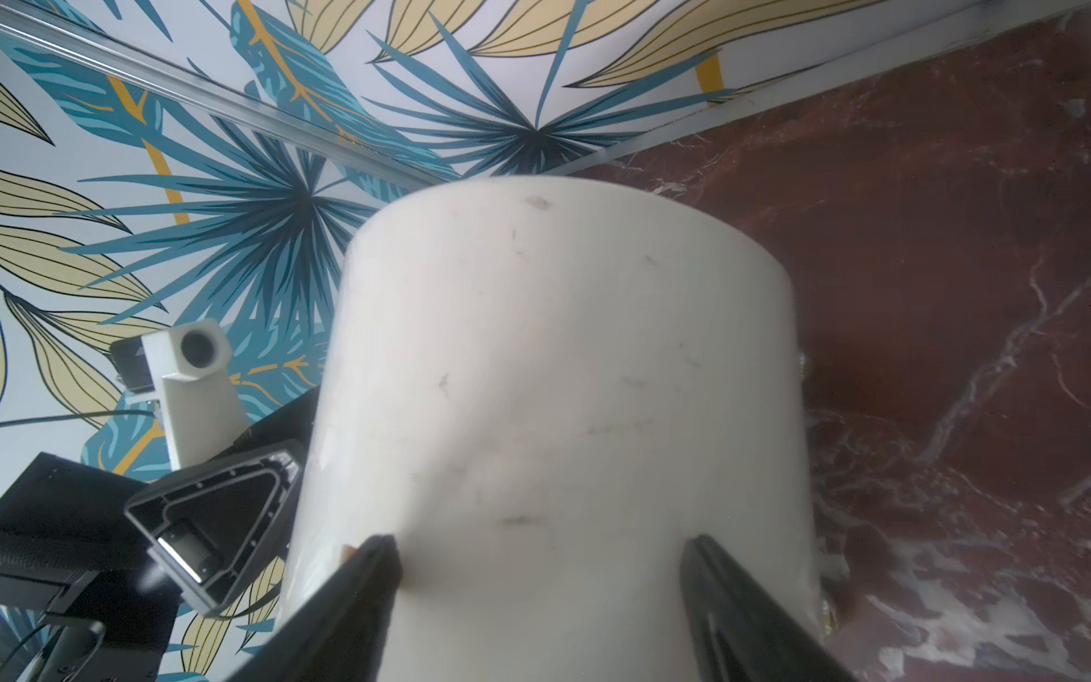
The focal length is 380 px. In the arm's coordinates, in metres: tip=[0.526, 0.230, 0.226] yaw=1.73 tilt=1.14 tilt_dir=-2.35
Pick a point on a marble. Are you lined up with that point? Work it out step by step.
Marble: at (911, 186)
Going straight down, the gripper lands at: (538, 554)
Error right in the image: about 0.075 m
Error up in the image: about 0.162 m
Image right, in the arm's axes = (cos(yaw), sin(yaw)) = (cos(1.73), sin(1.73)) = (-0.159, 0.987)
Image up, in the arm's axes = (-sin(yaw), cos(yaw)) = (-0.987, -0.159)
Move = error right * image right + error up * image up = 0.075 * (-0.159, 0.987) + 0.162 * (-0.987, -0.159) = (-0.172, 0.048) m
New position = tip + move = (0.526, 0.230) + (-0.172, 0.048) = (0.354, 0.278) m
Distance to move = sqrt((-0.172)^2 + 0.048^2) = 0.179 m
Lined up (within 0.02 m)? 0.179 >= 0.02, so no
